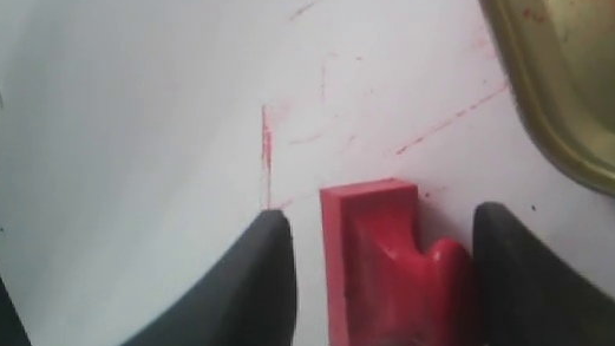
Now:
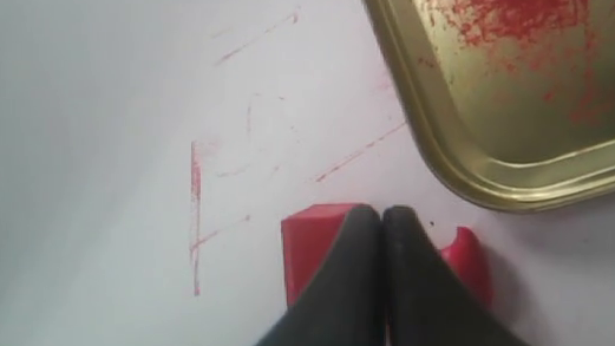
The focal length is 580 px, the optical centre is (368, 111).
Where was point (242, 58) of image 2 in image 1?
[317, 12]
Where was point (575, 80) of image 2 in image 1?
out of view
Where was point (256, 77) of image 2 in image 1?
[332, 33]
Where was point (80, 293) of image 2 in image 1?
[152, 257]
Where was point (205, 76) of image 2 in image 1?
[278, 32]
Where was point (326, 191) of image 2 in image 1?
[407, 165]
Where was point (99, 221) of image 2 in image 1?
[170, 184]
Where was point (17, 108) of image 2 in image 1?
[92, 65]
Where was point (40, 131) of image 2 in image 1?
[114, 89]
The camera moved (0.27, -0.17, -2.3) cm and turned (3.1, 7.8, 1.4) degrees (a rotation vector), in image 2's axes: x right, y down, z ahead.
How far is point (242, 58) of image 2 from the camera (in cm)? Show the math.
In image 1: (317, 12)
Lens distortion: small
Corrected for the turn = (317, 12) rotated by (-3.1, -7.8, -1.4) degrees = (235, 45)
Parallax in y = 45 - 58 = -13 px
Pixels from centre = 45 - 111 = -66 px
Depth = (focal length × move down - pixels from centre × move ahead) / parallax = (580 × (-0.17) - (-66) × (-2.3)) / (-13) = (-98.6 - 151.8) / (-13) = -250.4 / (-13) = 19.3 cm
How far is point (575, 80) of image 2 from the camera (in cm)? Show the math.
In image 1: out of view, so can't triangulate
Estimated depth ≈ 14.3 cm
